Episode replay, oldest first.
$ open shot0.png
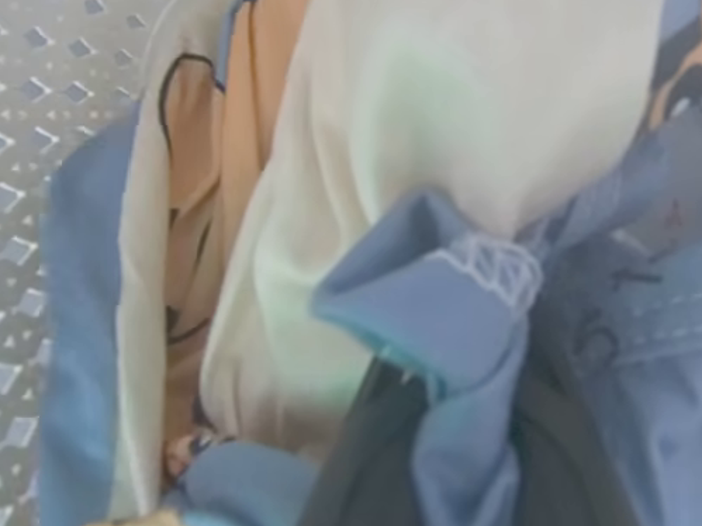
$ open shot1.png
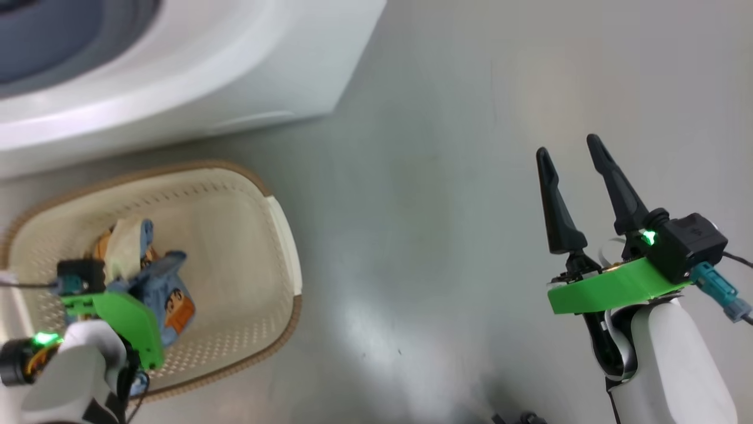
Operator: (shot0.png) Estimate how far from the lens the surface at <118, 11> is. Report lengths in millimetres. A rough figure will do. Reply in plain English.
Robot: Measured from the camera, the surface at <118, 11> is 175 mm away.
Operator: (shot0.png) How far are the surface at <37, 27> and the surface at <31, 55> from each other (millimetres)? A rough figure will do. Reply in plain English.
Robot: From the surface at <37, 27> to the surface at <31, 55> it is 6 mm.
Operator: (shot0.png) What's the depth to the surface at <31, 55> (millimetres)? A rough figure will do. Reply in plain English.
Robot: Relative to the camera, the surface at <31, 55> sits at a depth of 161 mm.
